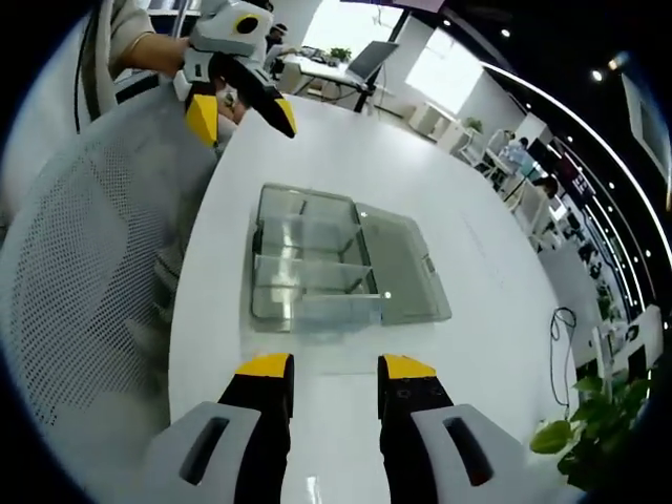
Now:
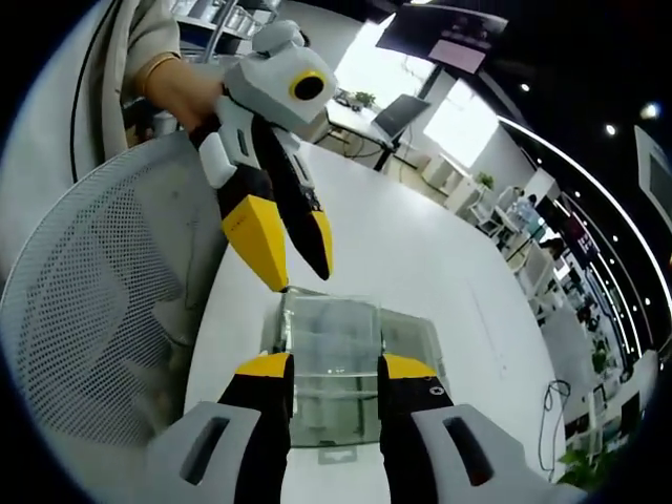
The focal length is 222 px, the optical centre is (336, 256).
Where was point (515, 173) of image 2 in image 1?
[504, 118]
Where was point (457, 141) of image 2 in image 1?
[441, 88]
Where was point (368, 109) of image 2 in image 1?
[344, 64]
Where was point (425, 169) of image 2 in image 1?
[412, 117]
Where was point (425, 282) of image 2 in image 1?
[408, 197]
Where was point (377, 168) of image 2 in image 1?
[357, 110]
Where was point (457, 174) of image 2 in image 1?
[444, 120]
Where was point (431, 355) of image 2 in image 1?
[416, 252]
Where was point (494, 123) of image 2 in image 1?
[478, 69]
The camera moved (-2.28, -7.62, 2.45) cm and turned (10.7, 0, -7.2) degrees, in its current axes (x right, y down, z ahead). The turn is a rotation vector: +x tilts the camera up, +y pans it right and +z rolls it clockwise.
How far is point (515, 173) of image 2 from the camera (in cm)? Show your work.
In image 1: (504, 118)
Lens distortion: too large to triangulate
Depth by eye ≈ 416.9 cm
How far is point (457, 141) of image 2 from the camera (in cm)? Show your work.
In image 1: (441, 88)
Lens distortion: too large to triangulate
Depth by eye ≈ 406.3 cm
